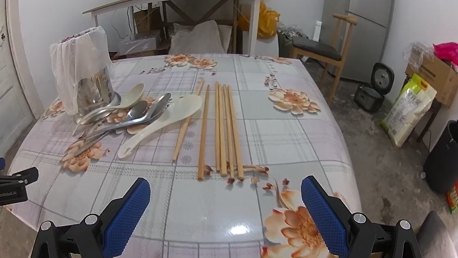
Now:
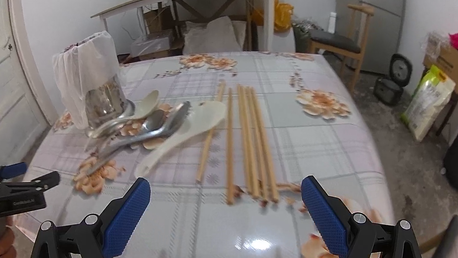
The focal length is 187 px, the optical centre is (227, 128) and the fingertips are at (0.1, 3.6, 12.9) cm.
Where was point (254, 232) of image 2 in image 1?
[221, 205]
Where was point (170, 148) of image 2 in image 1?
[151, 133]
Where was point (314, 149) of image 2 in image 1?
[281, 138]
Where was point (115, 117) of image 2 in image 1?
[102, 106]
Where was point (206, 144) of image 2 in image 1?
[183, 130]
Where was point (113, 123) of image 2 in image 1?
[100, 111]
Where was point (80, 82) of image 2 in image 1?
[75, 71]
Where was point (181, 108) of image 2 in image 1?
[162, 99]
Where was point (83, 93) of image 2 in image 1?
[76, 81]
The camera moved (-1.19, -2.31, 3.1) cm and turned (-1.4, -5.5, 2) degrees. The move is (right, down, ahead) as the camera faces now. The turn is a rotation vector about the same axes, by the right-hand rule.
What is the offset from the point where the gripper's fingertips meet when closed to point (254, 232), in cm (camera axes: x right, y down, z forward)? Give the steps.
In image 1: (221, 205)
Lens distortion: too large to triangulate
Depth ~ 15.8 cm
Right of the camera ~ 2.6 cm
Down from the camera ~ 9.9 cm
From the fingertips = (right, down, depth) - fingertips = (2.6, 9.9, 15.8) - (0.1, 3.6, 12.9) = (2.5, 6.3, 2.9) cm
Between the fingers? no
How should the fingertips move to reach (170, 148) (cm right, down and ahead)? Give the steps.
In image 1: (151, 133)
Lens distortion: too large to triangulate
Depth ~ 25.5 cm
Right of the camera ~ -8.0 cm
Down from the camera ~ 2.9 cm
From the fingertips = (right, down, depth) - fingertips = (-8.0, 2.9, 25.5) - (0.1, 3.6, 12.9) = (-8.1, -0.7, 12.6) cm
Between the fingers? no
